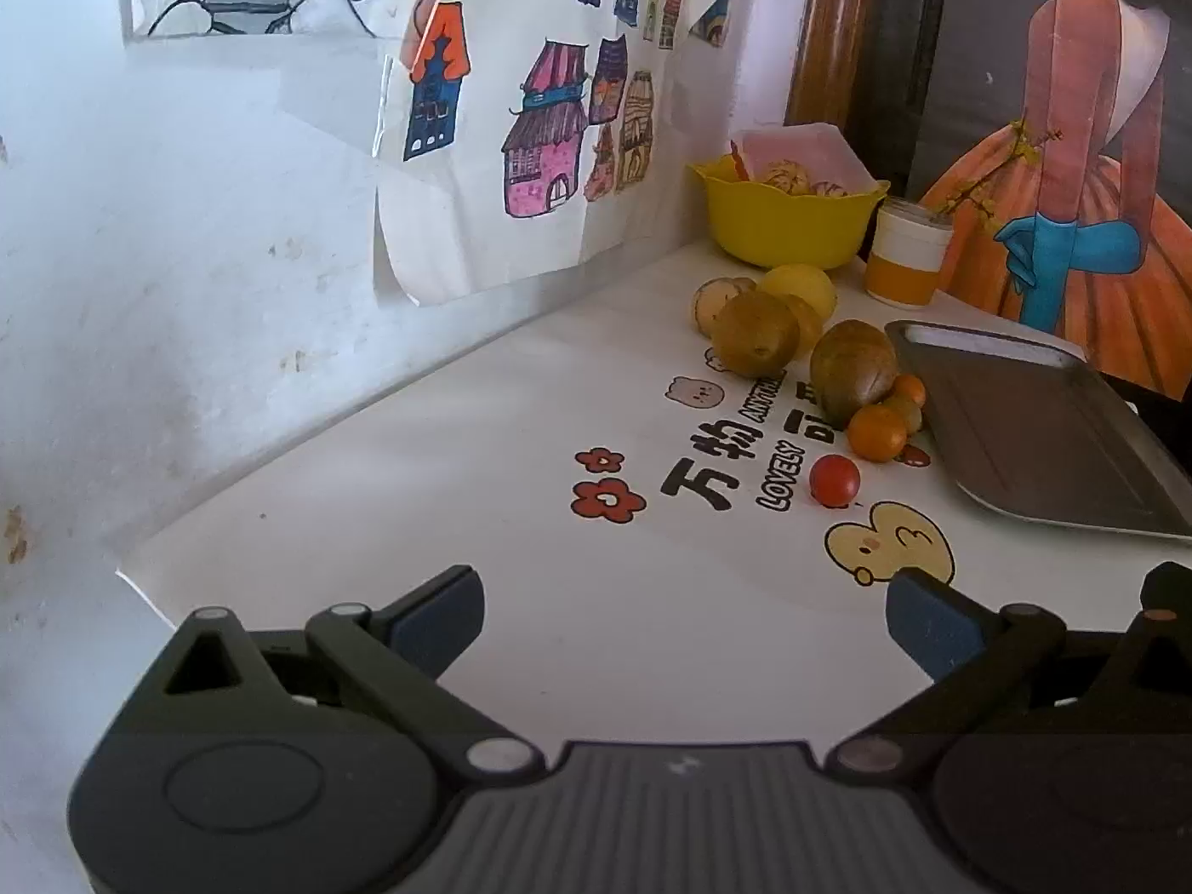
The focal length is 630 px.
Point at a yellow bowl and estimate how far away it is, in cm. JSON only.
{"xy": [785, 220], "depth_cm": 58.5}
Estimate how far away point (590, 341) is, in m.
0.407
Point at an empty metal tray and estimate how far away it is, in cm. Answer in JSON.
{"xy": [1046, 432], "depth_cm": 39.9}
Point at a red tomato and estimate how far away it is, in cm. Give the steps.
Pixel: (834, 481)
Opposite edges: (834, 455), (834, 508)
Apparent size = 508 - 455 = 53 px
Actual size ≈ 2.4 cm
Distance = focal length × actual size / apparent size = 630 × 2.4 / 53 = 28.5 cm
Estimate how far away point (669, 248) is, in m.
0.648
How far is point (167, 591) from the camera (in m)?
0.154
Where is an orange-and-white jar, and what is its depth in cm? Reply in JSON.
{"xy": [908, 253], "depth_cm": 59.8}
